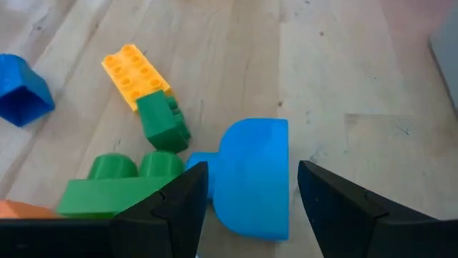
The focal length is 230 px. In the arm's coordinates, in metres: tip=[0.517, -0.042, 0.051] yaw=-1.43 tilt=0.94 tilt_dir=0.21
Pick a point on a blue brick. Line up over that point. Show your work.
Blue brick: at (254, 180)
Spot straight below the gripper: (252, 177)
Error right in the picture ≈ 0.001 m
Error up in the picture ≈ -0.001 m
Picture right, in the arm's axes = (cos(yaw), sin(yaw)) = (cos(-1.43), sin(-1.43)) = (0.140, -0.990)
Picture up, in the arm's axes = (-sin(yaw), cos(yaw)) = (0.990, 0.140)
Move = error right * picture right + error up * picture up = 0.001 * (0.140, -0.990) + (-0.001) * (0.990, 0.140) = (-0.001, -0.001) m
New position = tip + move = (0.517, -0.042) + (-0.001, -0.001) = (0.516, -0.043) m
Length of the move = sqrt((-0.001)^2 + (-0.001)^2) = 0.001 m
Lined up to begin with (within 0.02 m)? 0.001 < 0.02, so yes
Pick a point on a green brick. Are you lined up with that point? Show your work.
Green brick: at (115, 188)
Spot straight below the gripper: (252, 177)
Error right in the picture ≈ -0.072 m
Error up in the picture ≈ -0.003 m
Picture right, in the arm's axes = (cos(yaw), sin(yaw)) = (cos(-1.43), sin(-1.43)) = (0.140, -0.990)
Picture up, in the arm's axes = (-sin(yaw), cos(yaw)) = (0.990, 0.140)
Move = error right * picture right + error up * picture up = -0.072 * (0.140, -0.990) + (-0.003) * (0.990, 0.140) = (-0.013, 0.071) m
New position = tip + move = (0.517, -0.042) + (-0.013, 0.071) = (0.504, 0.029) m
Length of the move = sqrt((-0.013)^2 + 0.071^2) = 0.072 m
Lined up (within 0.02 m)? 0.072 >= 0.02, so no
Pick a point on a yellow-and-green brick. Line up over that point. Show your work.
Yellow-and-green brick: at (145, 91)
Spot straight below the gripper: (252, 177)
Error right in the picture ≈ -0.072 m
Error up in the picture ≈ 0.069 m
Picture right, in the arm's axes = (cos(yaw), sin(yaw)) = (cos(-1.43), sin(-1.43)) = (0.140, -0.990)
Picture up, in the arm's axes = (-sin(yaw), cos(yaw)) = (0.990, 0.140)
Move = error right * picture right + error up * picture up = -0.072 * (0.140, -0.990) + 0.069 * (0.990, 0.140) = (0.058, 0.081) m
New position = tip + move = (0.517, -0.042) + (0.058, 0.081) = (0.575, 0.039) m
Length of the move = sqrt(0.058^2 + 0.081^2) = 0.100 m
Lined up to begin with (within 0.02 m)? 0.100 >= 0.02, so no
